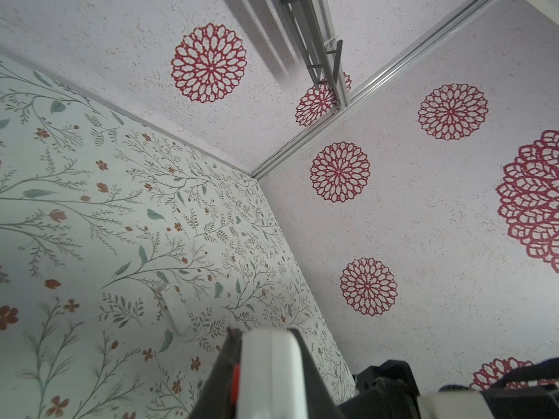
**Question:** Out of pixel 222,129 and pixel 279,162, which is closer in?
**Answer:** Pixel 222,129

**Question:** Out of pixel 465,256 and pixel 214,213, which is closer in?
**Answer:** Pixel 214,213

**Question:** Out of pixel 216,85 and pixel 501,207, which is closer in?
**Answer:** Pixel 216,85

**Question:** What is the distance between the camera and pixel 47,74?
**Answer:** 13.2 inches

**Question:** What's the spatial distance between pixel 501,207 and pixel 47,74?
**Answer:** 41.1 inches

